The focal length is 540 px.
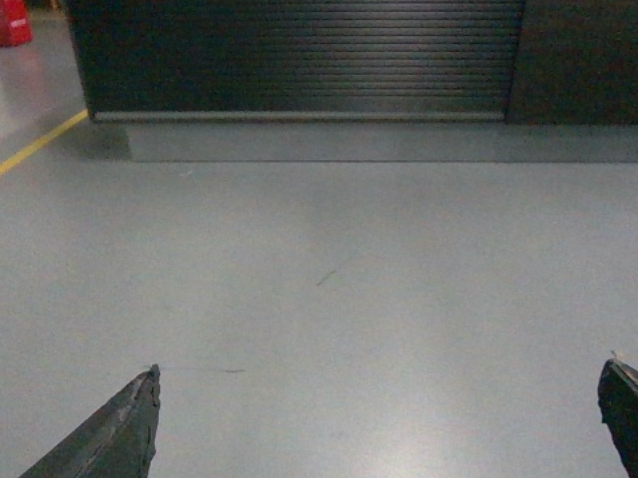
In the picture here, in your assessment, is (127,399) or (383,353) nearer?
(127,399)

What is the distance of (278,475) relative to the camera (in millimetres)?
750

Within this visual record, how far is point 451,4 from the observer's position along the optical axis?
1.481m

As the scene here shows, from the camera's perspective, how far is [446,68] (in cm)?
155.8

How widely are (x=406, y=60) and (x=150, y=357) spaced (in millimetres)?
1084

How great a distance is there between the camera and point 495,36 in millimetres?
1510

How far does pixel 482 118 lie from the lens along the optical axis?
5.304 ft

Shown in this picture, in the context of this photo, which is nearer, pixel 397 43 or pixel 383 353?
pixel 383 353

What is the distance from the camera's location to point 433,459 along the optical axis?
0.770 m

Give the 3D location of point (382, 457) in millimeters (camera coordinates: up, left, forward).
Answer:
(-323, -94, 776)

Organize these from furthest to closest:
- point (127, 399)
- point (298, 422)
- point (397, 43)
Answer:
point (397, 43) > point (298, 422) > point (127, 399)

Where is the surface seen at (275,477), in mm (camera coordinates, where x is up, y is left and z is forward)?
(-340, 62, 748)

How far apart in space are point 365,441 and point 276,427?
5.47 inches

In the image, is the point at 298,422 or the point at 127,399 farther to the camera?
the point at 298,422

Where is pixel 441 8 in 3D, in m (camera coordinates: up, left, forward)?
(0.629, -0.334, 1.485)

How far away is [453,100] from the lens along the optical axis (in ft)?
5.243

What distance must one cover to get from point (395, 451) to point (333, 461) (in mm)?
95

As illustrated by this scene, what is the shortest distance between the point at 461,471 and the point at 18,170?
171.7 centimetres

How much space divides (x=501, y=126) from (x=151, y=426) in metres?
1.738

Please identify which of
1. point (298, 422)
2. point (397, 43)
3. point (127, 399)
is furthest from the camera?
point (397, 43)

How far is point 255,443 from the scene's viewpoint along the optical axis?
2.629 feet

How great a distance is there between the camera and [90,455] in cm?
7.5
